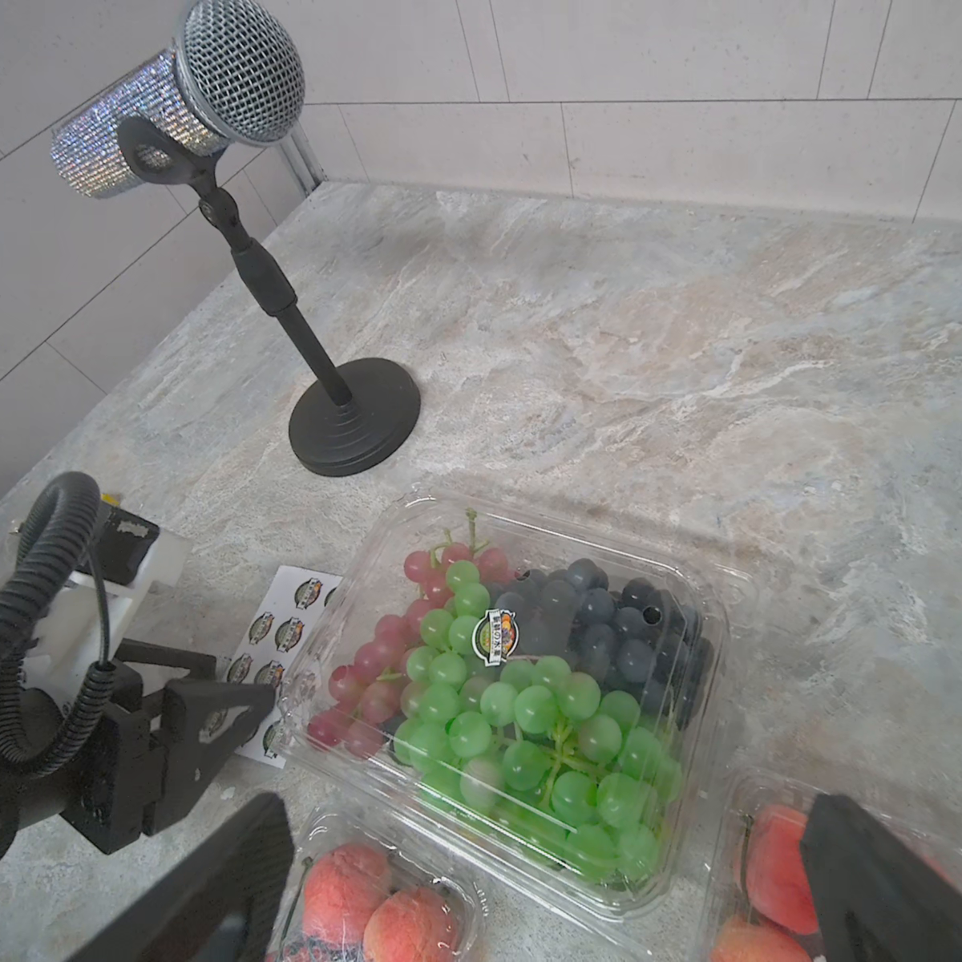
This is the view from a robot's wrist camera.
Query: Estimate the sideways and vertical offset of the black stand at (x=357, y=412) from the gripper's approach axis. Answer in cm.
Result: 16.0 left, 4.4 down
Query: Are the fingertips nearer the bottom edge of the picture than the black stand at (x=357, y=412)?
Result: yes
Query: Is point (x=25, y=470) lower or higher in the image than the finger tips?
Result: higher
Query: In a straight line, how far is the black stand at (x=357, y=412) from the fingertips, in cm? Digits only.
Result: 40.5
